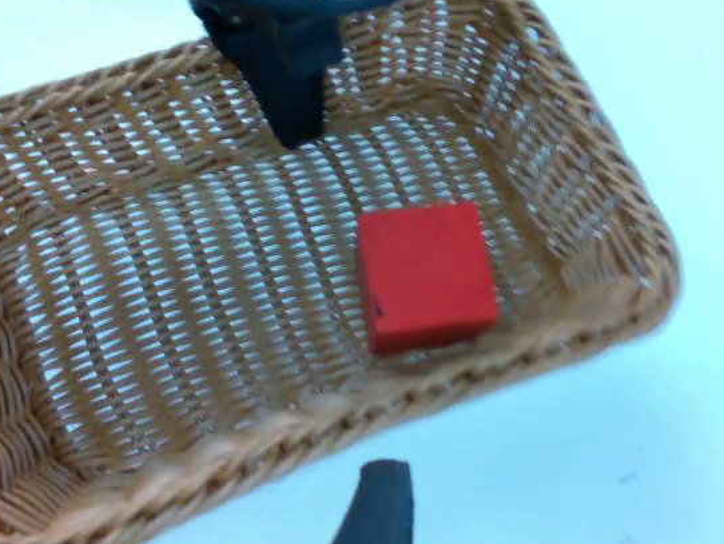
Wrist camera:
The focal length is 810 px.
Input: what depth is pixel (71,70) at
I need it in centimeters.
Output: About 57.9 centimeters from the camera.
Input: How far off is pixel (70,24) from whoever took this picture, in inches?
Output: 23.4 inches from the camera.
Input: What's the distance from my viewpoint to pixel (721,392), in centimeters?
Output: Depth: 51.0 centimeters.
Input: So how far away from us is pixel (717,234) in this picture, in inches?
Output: I'd say 22.1 inches.
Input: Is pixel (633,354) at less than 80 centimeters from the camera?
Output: Yes
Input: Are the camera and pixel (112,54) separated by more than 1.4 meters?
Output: No
